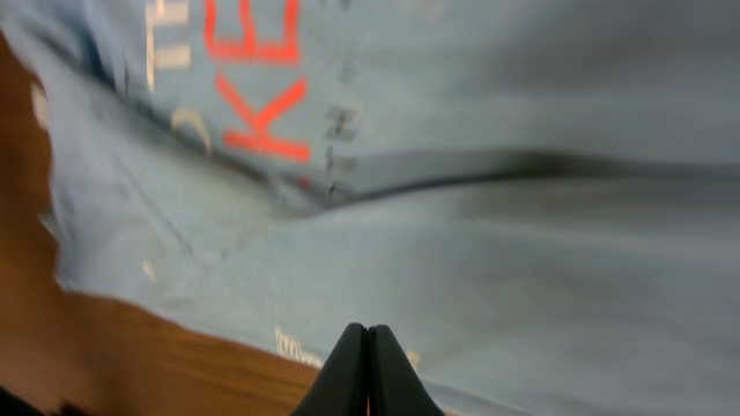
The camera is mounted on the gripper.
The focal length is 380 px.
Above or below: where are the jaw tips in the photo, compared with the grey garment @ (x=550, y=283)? below
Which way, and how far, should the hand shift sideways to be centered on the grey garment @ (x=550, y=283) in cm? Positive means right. +7.6
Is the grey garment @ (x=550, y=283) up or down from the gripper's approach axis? down
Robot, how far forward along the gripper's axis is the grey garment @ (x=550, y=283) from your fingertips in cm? 5.6
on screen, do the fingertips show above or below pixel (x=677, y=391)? above
